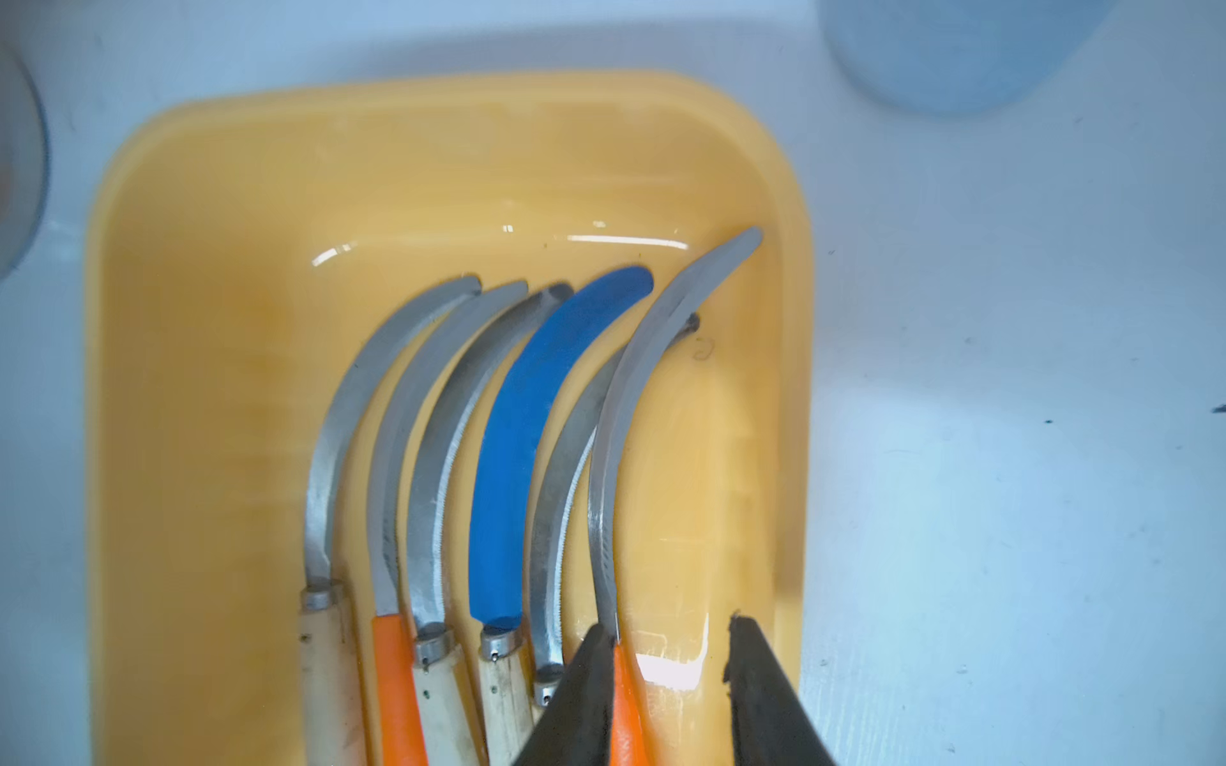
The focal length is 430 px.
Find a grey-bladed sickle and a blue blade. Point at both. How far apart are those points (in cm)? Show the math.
Grey-bladed sickle: pixel (440, 299), depth ≈ 18.5 cm
Blue blade: pixel (602, 301), depth ≈ 17.4 cm
Difference across the image ≈ 7.1 cm
Depth difference = 18.5 - 17.4 = 1.1 cm
Straight-line distance = sqrt(difference across the image^2 + depth difference^2) = sqrt(7.1^2 + 1.1^2) = 7.2 cm
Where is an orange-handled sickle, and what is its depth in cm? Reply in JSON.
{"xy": [393, 650], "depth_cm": 19.4}
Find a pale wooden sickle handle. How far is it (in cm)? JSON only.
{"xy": [334, 727], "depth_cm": 19.6}
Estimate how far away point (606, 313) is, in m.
0.17
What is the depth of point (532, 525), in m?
0.18
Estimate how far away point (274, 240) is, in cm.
18.4
